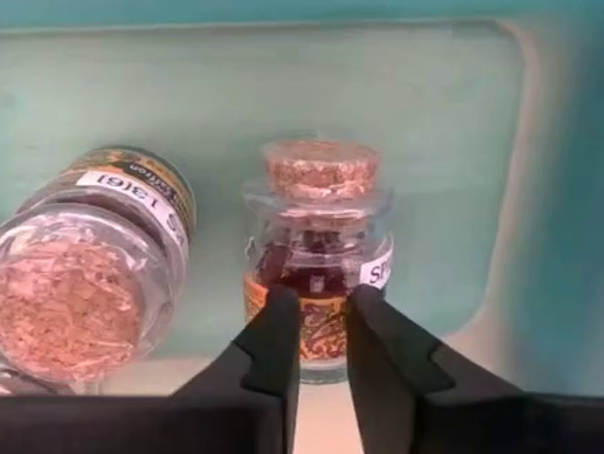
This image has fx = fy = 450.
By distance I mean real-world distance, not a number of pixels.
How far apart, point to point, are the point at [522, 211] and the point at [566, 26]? ~0.053 m
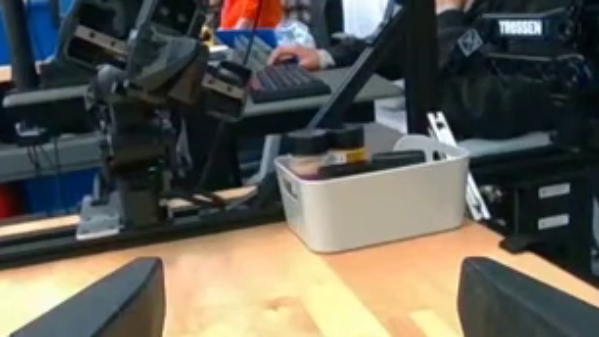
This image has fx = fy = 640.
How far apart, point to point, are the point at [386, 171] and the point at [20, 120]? ~0.862 m
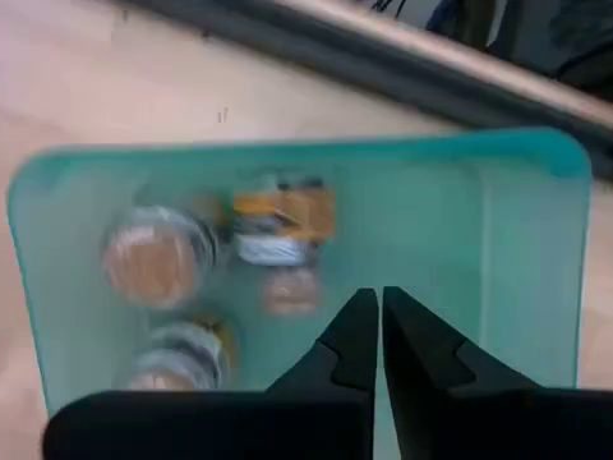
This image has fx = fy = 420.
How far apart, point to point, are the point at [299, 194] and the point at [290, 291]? ~0.045 m
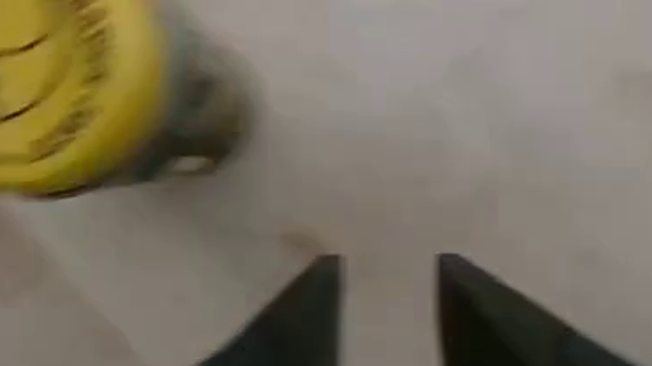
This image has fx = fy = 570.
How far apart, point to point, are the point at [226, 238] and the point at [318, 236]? ~0.033 m
